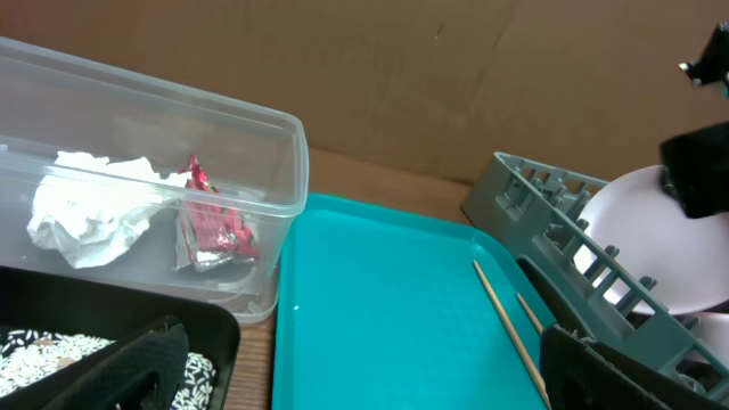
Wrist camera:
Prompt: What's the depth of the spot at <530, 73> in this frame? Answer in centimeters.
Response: 61.2 cm

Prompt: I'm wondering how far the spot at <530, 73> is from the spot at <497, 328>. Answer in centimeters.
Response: 44.0 cm

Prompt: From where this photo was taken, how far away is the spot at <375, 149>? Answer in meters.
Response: 0.638 m

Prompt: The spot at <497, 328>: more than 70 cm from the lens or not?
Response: No

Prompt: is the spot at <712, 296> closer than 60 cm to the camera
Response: Yes

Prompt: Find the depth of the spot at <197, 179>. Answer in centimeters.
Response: 34.5 cm

